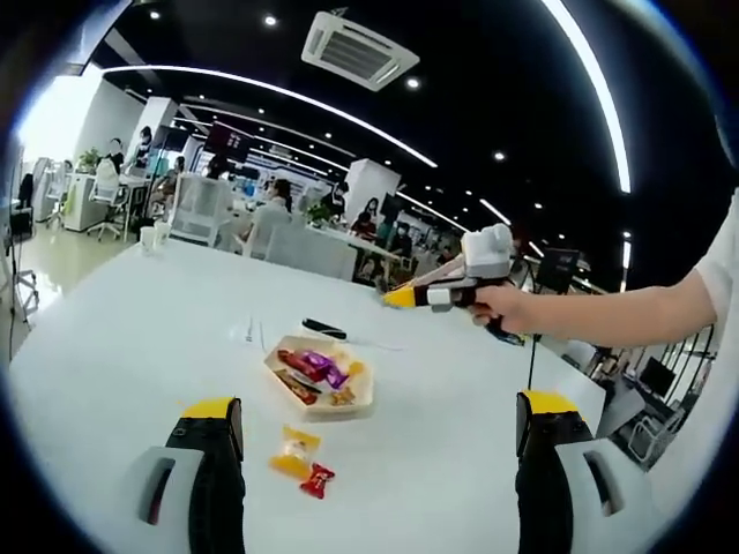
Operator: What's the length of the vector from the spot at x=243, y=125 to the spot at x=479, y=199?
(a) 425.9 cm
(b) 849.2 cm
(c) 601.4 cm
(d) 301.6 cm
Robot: c
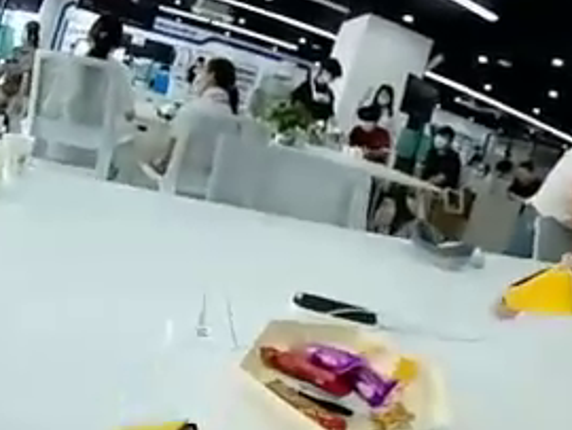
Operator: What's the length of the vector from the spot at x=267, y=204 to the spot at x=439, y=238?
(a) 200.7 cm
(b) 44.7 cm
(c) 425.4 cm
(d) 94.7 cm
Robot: b
